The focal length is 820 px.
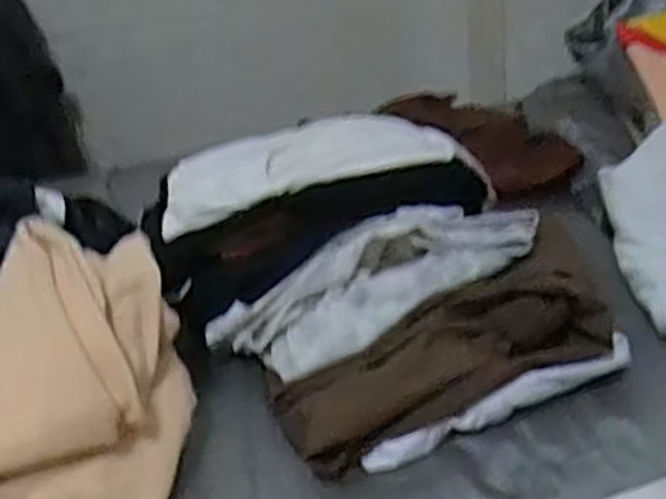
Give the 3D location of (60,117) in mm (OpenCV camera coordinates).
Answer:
(-445, -215, 1372)

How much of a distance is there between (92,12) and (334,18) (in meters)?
0.465

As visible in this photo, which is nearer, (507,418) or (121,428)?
(121,428)

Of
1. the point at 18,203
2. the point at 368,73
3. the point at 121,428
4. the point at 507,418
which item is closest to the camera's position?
the point at 121,428

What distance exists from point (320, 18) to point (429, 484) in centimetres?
110.6

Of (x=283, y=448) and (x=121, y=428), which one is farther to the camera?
(x=283, y=448)

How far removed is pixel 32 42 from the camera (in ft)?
4.327

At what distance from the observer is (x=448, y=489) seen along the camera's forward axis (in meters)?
0.602

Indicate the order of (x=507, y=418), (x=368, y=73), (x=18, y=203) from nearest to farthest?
(x=507, y=418) < (x=18, y=203) < (x=368, y=73)

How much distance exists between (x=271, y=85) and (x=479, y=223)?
37.38 inches

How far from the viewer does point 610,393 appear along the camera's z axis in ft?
2.148

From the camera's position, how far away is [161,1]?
158.8 cm

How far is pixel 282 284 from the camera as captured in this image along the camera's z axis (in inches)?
28.61

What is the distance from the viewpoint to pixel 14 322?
0.599 m

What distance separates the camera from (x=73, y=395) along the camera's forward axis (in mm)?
573

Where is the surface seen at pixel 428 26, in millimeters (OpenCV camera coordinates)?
(172, -401, 1483)

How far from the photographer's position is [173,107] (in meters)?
1.663

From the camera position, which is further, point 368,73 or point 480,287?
point 368,73

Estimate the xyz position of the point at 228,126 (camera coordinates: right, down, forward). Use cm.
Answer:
(-20.7, -24.4, 165.1)

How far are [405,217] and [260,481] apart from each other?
0.862 feet

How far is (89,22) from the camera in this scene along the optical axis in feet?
5.263

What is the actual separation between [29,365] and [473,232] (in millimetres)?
373

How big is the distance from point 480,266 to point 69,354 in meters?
0.333
